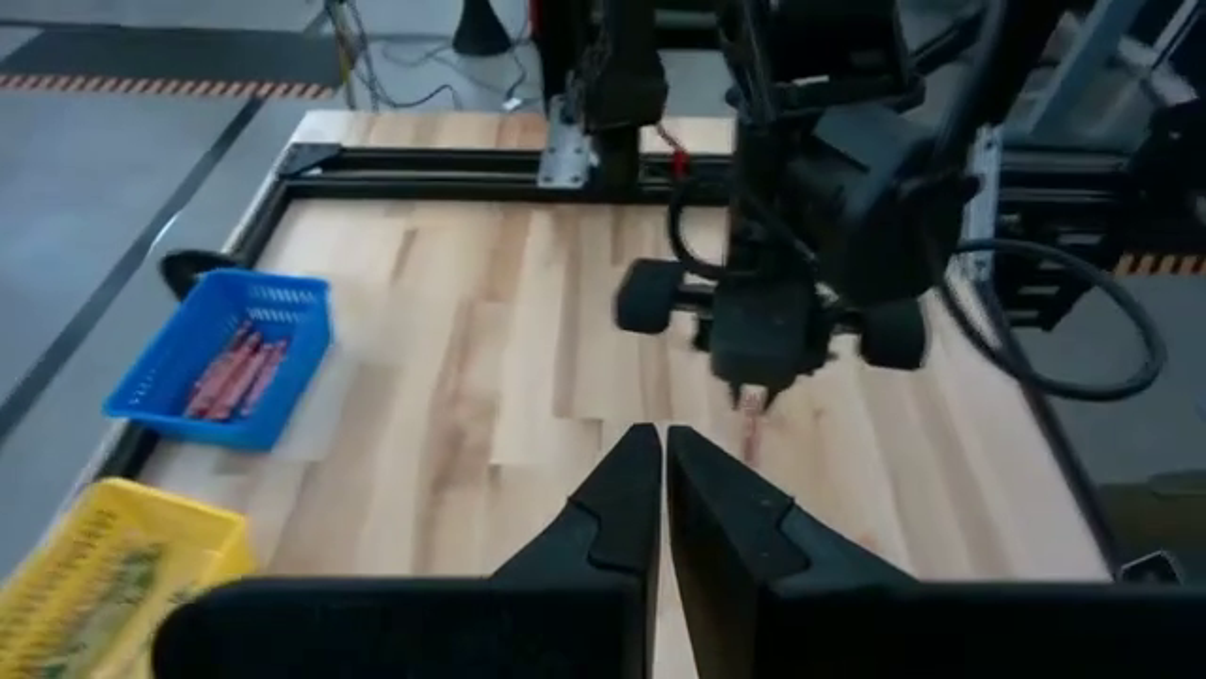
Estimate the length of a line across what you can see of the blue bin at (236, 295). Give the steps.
Actual size ≈ 12.1 cm
Opposite edges: (168, 321), (299, 395)
Size in pixels = sqrt((299 - 168)^2 + (395 - 321)^2) = 150 px
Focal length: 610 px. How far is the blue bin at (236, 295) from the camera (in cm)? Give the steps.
Depth = focal length * actual size / size in pixels = 610 * 12.1 / 150 = 49.2 cm
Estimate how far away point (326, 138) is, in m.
0.740
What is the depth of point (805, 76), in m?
0.291
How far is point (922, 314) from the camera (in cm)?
34.5
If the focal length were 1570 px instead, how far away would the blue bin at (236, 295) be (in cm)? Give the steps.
Depth = focal length * actual size / size in pixels = 1570 * 12.1 / 150 = 126.6 cm
